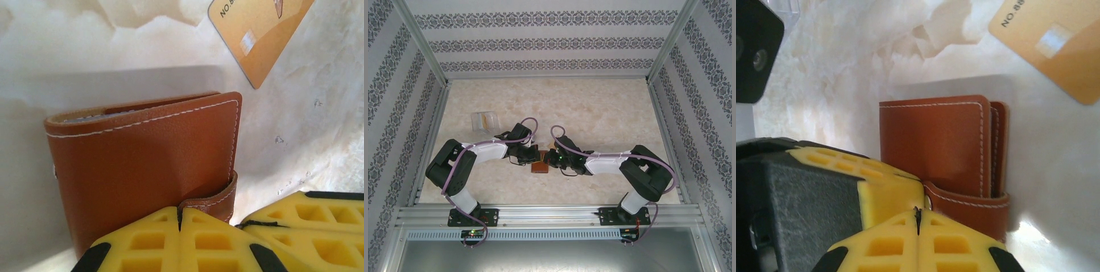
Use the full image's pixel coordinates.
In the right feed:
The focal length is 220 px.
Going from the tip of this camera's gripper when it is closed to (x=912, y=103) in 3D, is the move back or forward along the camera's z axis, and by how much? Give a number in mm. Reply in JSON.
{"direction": "forward", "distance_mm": 22}

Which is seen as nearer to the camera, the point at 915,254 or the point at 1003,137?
the point at 915,254

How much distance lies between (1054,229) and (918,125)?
0.07 metres

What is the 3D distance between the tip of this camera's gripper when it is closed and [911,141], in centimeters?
4.3

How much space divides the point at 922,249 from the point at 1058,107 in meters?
0.07

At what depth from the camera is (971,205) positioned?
9.4 cm

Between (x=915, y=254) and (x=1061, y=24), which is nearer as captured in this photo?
(x=915, y=254)

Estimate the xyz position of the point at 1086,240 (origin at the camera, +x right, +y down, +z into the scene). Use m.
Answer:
(0.063, 0.038, 0.083)

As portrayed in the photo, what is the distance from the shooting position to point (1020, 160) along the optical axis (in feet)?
0.32

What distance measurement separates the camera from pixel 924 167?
115 millimetres

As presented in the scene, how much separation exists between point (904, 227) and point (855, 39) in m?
0.15

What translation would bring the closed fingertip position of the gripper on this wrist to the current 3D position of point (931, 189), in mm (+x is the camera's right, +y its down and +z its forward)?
(6, -11, 14)

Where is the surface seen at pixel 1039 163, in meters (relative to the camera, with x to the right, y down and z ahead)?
(0.050, 0.010, 0.092)

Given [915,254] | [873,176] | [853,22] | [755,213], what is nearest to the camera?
[915,254]

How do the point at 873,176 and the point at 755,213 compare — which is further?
the point at 873,176

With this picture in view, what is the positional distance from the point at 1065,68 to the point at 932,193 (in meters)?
0.07

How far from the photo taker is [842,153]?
4.76 inches

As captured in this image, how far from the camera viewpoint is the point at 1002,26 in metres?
0.10

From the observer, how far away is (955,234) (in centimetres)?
7.0

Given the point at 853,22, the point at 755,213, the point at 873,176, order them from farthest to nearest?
the point at 853,22, the point at 873,176, the point at 755,213

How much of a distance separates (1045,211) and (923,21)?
11.5 centimetres

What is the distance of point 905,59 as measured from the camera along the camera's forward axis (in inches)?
5.50

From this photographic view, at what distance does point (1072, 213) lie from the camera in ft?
0.28

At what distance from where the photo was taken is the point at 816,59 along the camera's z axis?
23.0 centimetres

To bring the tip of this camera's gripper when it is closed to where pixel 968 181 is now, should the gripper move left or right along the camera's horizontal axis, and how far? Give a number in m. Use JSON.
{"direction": "right", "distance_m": 0.021}

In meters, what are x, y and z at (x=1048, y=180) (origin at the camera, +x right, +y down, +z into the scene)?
(0.053, 0.017, 0.090)

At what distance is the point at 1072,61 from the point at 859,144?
0.504ft
